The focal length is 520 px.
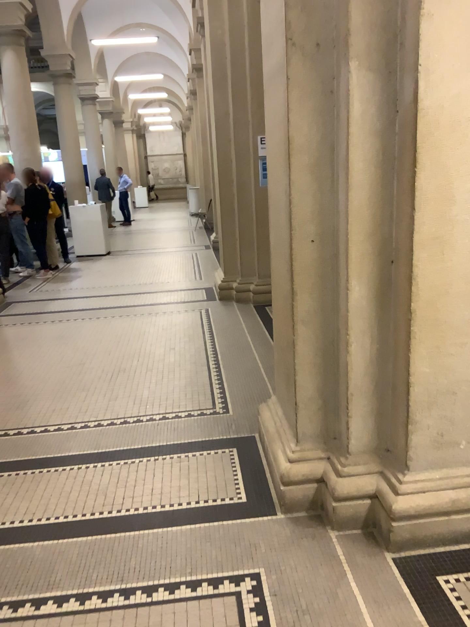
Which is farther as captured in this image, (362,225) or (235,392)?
(235,392)

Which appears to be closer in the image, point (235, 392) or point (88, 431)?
point (88, 431)

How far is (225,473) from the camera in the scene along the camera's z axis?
8.64ft

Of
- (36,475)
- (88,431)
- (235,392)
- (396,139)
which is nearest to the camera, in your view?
(396,139)

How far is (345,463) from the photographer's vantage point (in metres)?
2.23

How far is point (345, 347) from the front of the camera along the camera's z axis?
2162 millimetres

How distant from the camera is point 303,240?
6.90 ft

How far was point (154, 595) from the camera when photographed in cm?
190

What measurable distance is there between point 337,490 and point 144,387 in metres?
1.96

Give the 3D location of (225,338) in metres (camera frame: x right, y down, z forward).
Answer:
(-0.10, 0.24, 4.77)

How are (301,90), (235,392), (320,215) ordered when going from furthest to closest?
(235,392) > (320,215) > (301,90)

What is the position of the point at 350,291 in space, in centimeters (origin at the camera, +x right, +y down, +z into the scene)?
(45, -8, 205)

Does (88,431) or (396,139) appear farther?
(88,431)

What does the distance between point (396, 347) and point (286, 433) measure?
0.72 meters

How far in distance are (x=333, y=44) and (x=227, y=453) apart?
2.01m

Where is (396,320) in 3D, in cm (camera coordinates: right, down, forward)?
(61, 4, 200)

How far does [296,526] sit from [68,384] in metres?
2.31

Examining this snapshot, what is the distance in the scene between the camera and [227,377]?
3.86 meters

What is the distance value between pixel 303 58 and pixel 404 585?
76.9 inches

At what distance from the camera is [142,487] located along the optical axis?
2.56 m

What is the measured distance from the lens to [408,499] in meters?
2.04

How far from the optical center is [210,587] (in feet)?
6.28

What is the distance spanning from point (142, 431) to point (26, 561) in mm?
1110
